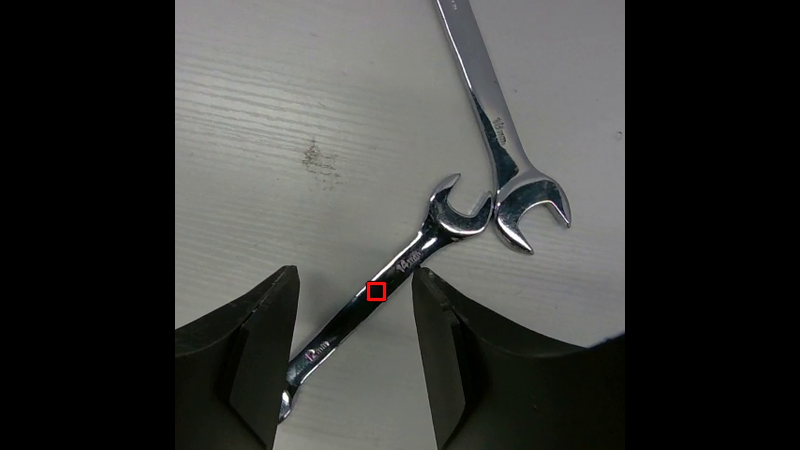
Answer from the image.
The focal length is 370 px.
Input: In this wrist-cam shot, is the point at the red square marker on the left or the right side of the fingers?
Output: Right.
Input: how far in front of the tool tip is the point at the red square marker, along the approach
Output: 0.5cm.
